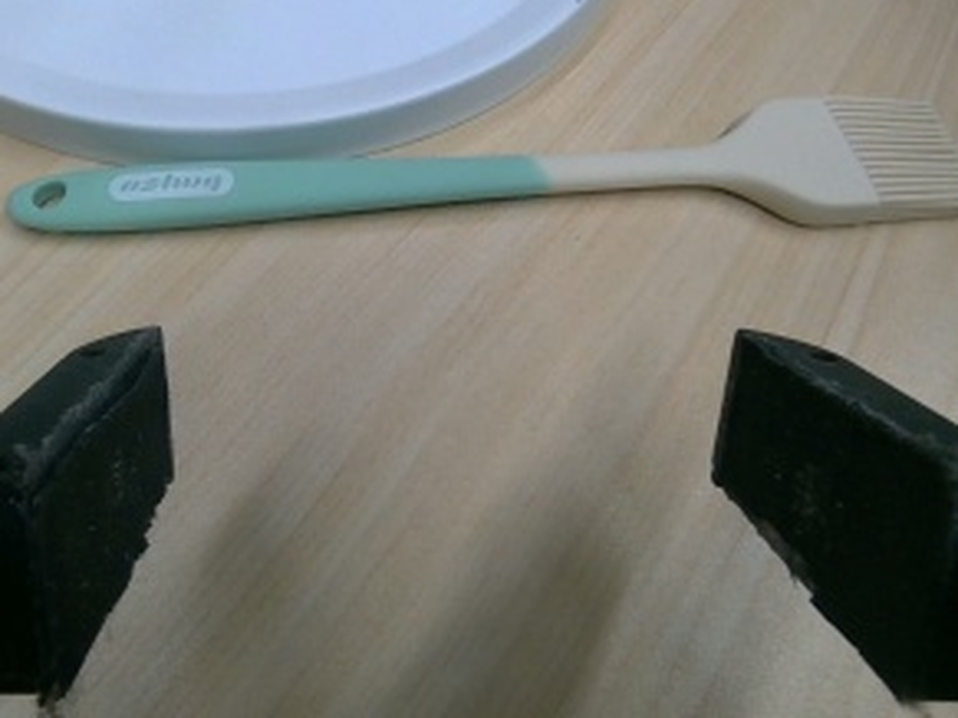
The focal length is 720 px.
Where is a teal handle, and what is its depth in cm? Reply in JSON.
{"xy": [153, 199], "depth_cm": 14.2}
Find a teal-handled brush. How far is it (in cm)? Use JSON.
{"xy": [841, 159], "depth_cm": 15.0}
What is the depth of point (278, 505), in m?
0.121
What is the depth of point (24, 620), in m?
0.064
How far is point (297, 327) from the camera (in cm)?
13.7
